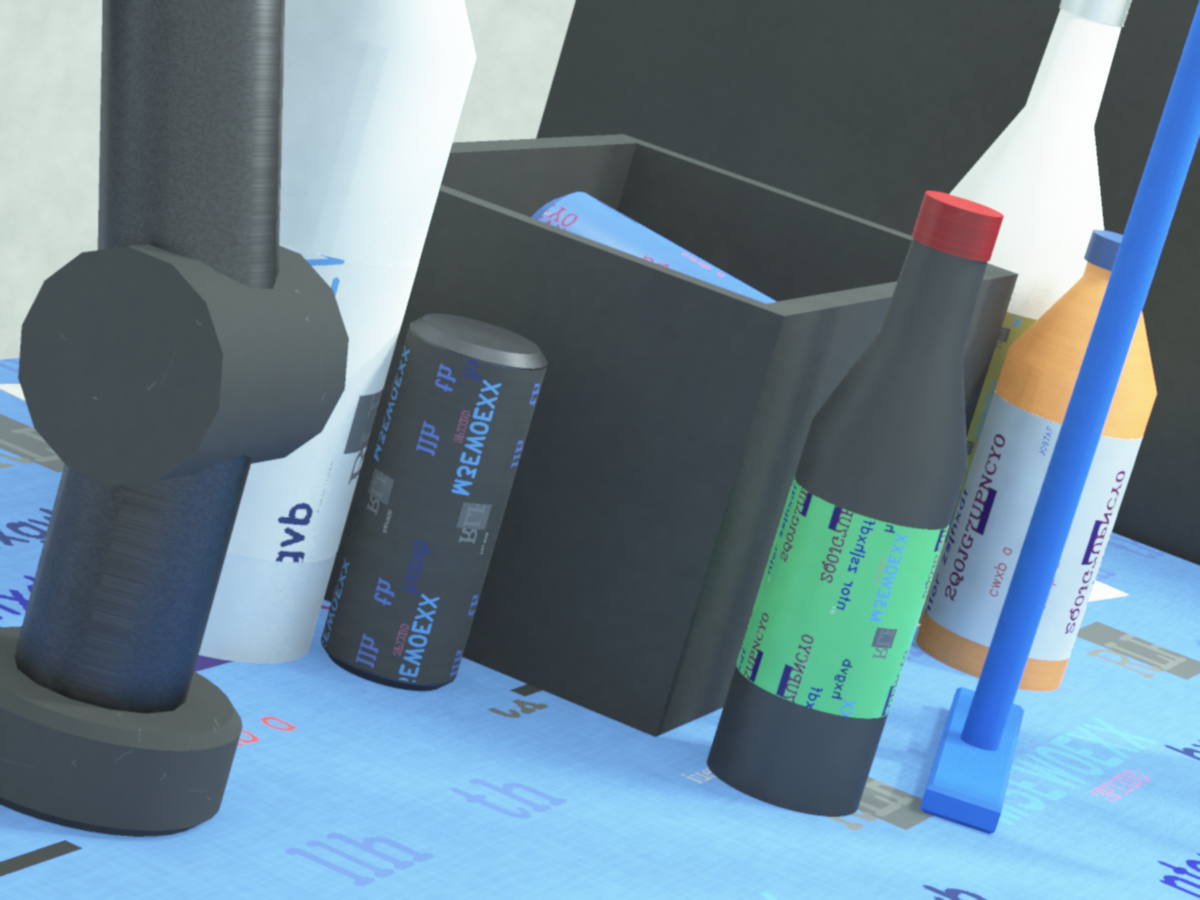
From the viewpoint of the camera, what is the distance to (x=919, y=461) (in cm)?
134.9

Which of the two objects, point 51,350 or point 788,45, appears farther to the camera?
point 788,45

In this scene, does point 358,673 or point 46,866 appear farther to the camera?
point 358,673

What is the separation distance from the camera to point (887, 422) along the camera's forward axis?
1.35m

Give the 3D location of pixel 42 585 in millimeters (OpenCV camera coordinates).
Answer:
(-174, 42, 1163)

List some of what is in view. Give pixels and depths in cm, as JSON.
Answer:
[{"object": "can", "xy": [433, 502], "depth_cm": 136.2}]

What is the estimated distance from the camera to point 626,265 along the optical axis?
1402 mm

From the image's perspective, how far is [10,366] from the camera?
1.68 metres

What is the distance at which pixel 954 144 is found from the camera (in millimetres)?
2052

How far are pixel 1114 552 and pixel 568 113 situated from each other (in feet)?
1.38

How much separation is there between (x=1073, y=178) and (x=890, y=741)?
30.8 centimetres

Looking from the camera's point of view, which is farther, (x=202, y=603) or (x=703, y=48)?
(x=703, y=48)

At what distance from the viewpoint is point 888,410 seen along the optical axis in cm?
135.0

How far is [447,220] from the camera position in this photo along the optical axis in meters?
1.43

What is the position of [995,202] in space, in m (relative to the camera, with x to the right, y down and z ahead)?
(0.178, -0.111, 1.670)

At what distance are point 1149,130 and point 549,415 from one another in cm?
68.4

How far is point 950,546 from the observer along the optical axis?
1.66 meters

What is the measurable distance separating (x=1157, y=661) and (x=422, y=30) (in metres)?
0.61
